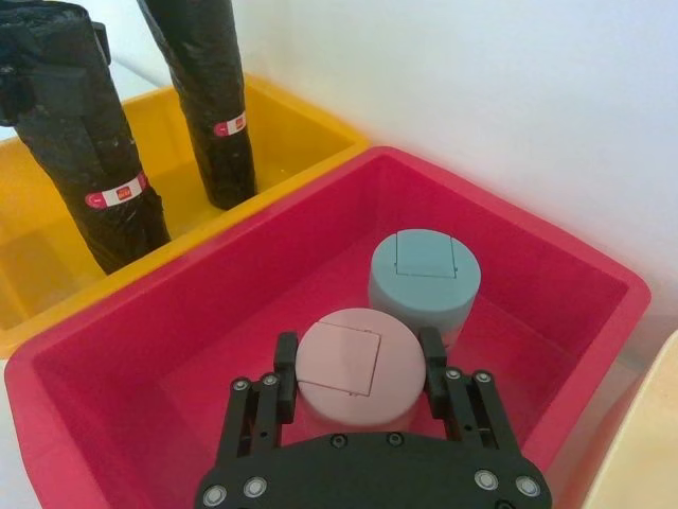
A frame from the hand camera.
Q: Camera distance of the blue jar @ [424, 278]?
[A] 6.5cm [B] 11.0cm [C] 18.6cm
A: C
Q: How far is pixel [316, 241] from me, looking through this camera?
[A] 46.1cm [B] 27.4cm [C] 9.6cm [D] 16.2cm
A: B
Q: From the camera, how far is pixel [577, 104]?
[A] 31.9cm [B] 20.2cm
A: B
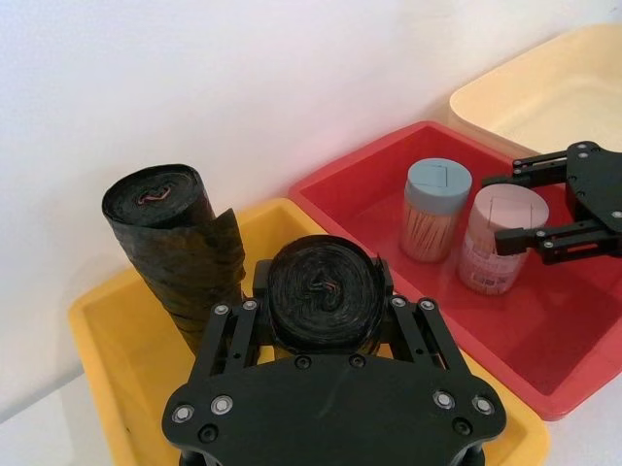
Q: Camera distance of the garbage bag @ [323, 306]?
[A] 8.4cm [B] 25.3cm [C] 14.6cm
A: C
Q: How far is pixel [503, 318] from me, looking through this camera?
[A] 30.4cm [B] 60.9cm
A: A
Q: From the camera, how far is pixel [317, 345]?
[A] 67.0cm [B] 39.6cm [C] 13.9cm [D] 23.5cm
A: C
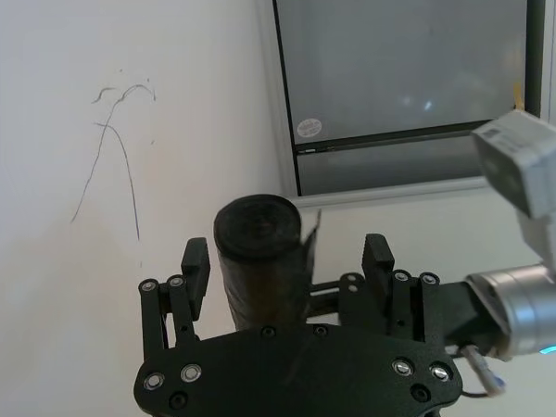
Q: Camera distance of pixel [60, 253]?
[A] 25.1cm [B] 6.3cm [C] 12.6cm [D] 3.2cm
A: A
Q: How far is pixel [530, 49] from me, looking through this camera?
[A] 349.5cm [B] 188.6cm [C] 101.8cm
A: C
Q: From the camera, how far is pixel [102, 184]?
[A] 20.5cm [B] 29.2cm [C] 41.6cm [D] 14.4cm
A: B
